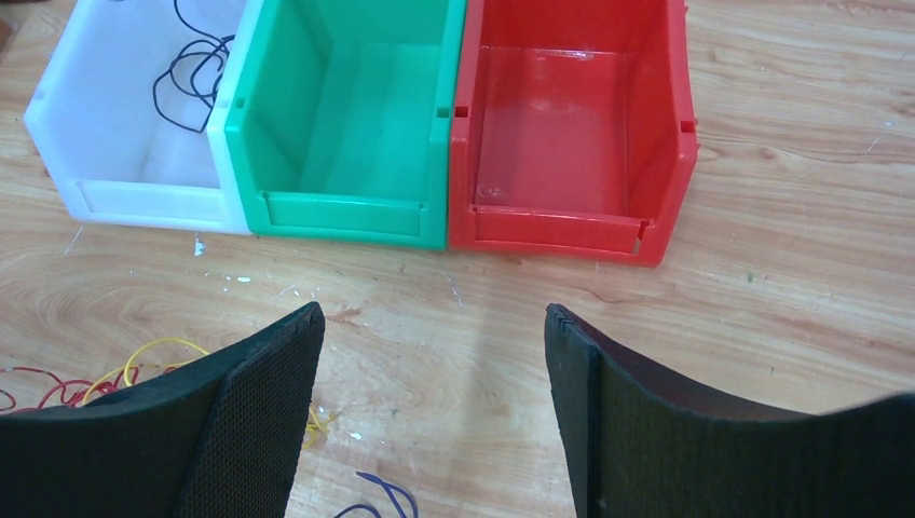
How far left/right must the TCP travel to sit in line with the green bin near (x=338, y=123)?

left 78 millimeters

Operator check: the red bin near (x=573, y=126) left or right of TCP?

right

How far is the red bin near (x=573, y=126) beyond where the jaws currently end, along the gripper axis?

194 millimeters

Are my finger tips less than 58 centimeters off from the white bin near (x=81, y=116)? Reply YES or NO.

YES

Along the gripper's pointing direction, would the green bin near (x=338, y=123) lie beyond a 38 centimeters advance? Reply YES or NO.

NO

